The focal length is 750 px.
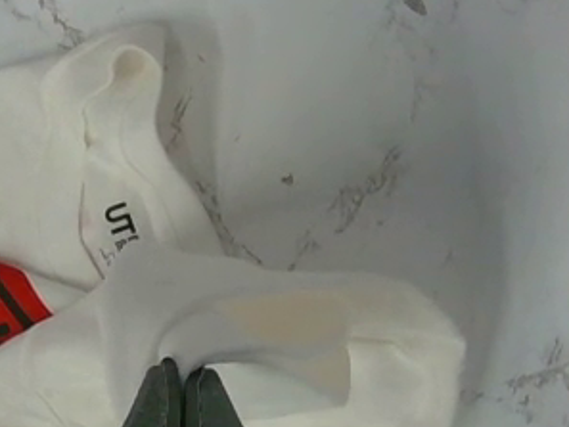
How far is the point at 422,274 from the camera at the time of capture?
289 mm

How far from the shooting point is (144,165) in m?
0.32

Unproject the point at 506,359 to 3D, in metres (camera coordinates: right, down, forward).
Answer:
(0.080, 0.053, 0.280)

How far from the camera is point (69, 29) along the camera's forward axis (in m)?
0.34

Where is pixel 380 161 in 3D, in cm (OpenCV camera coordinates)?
(3.5, -1.9, 29.2)

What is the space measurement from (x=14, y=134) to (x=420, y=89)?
0.19m

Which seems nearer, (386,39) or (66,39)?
(386,39)

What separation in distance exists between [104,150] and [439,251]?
14.9 cm

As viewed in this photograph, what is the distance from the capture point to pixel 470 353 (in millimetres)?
284

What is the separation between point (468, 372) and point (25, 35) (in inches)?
9.71

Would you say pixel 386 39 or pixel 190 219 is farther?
pixel 190 219

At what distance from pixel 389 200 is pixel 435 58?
0.05m

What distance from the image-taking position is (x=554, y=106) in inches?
10.64

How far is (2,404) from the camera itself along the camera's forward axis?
0.34 metres

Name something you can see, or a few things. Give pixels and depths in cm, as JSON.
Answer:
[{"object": "small white neck label", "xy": [117, 223], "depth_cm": 33.3}]

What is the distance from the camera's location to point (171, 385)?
0.421 ft

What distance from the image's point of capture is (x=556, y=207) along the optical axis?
0.27 m

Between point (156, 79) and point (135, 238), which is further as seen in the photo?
point (135, 238)
